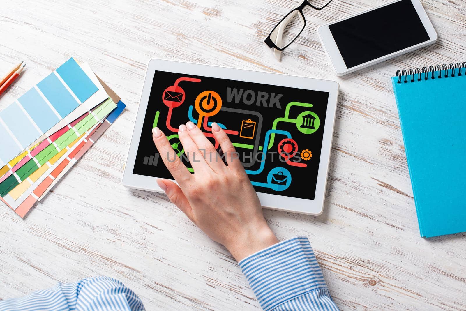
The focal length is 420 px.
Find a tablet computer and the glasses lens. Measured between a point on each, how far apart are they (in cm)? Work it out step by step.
Tablet computer: pixel (249, 120), depth: about 51.9 cm
Glasses lens: pixel (288, 29), depth: about 55.1 cm
Difference in the image plane: about 13.3 cm
Depth difference = 55.1 - 51.9 = 3.2 cm
Total distance = sqrt(difference in the image plane^2 + depth difference^2) = sqrt(13.3^2 + 3.2^2) = 13.7 cm
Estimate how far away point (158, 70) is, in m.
0.538
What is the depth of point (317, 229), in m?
0.509
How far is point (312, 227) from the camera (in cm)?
51.0
